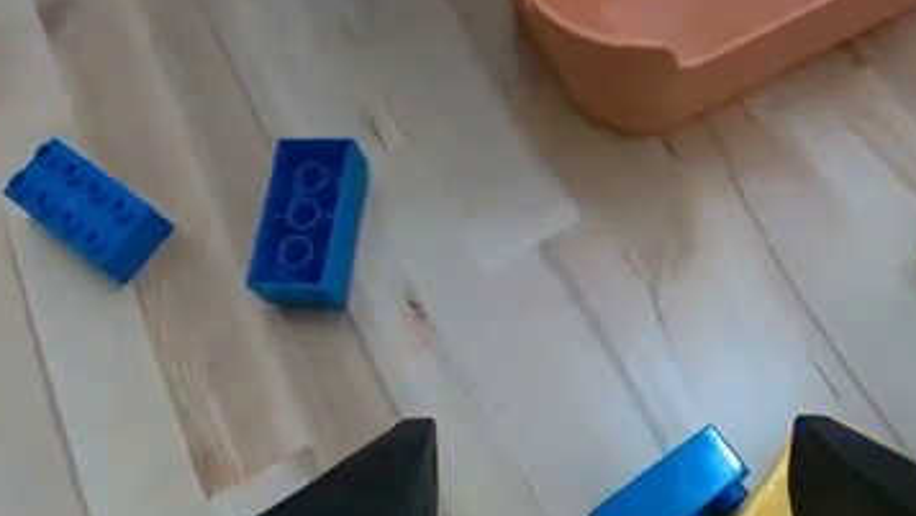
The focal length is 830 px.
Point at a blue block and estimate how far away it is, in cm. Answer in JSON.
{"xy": [75, 198], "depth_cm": 34.0}
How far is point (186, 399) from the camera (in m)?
0.325
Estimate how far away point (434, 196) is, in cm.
34.0
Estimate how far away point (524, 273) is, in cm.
32.3
